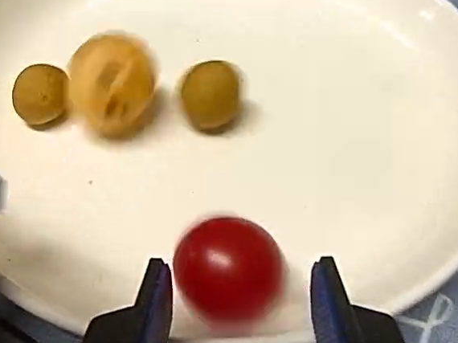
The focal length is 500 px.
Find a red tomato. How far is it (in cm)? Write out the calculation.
Position in the image: (226, 263)
Opposite edges: (228, 217), (228, 322)
Apparent span = 322 − 217 = 105 px
Real span ≈ 3.0 cm
Distance = focal length × real span / apparent span = 500 × 3.0 / 105 = 14.3 cm
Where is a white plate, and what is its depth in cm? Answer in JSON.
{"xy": [374, 147], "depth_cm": 20.3}
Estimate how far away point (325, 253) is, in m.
0.170
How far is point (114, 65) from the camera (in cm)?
18.3
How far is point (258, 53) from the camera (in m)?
0.241
